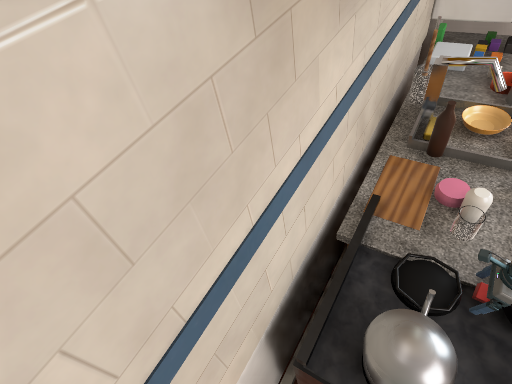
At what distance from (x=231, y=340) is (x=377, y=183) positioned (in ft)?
2.763

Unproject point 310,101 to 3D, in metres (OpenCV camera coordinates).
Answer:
(0.122, -0.202, 0.703)

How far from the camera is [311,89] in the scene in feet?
2.254

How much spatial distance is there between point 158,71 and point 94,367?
1.166 feet

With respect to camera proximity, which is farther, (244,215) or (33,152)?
(244,215)

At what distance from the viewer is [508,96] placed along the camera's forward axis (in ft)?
4.720

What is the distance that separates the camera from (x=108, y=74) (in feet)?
0.933

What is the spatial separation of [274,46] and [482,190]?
90.5 cm

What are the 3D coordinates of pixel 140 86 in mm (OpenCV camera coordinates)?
(-116, -106, 317)

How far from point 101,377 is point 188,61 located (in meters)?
0.403

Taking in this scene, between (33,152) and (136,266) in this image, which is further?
(136,266)

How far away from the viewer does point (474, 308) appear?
0.860 meters

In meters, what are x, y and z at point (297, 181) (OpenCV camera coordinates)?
(0.102, -0.026, 0.773)

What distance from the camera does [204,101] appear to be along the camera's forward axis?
0.405m

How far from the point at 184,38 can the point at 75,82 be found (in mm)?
135

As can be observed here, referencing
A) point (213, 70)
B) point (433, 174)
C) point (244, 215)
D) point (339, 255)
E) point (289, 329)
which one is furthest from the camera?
point (339, 255)

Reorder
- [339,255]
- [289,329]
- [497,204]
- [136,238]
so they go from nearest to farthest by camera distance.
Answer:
[136,238], [497,204], [289,329], [339,255]

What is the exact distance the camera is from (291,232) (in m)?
0.870

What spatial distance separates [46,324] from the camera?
1.010 ft

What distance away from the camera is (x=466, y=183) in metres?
1.137

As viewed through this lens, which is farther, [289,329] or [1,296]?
[289,329]

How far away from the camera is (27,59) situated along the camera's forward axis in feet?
0.751

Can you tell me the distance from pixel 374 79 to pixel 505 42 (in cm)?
125.0
